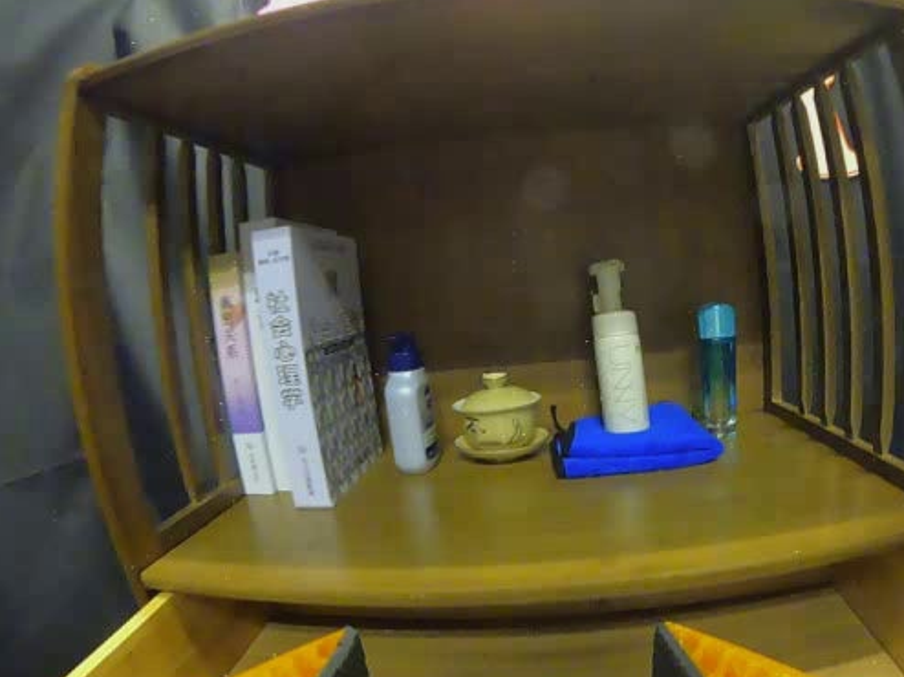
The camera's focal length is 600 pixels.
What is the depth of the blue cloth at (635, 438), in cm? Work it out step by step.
Real size ≈ 12.1 cm
Opposite edges: (568, 447), (705, 430)
Apparent size = √((705 − 568)² + (447 − 430)²) = 138 px
Depth = focal length × real size / apparent size = 600 × 12.1 / 138 = 52.6 cm
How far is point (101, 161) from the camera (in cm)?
31.3
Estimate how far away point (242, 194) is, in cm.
52.9
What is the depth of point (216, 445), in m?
0.472
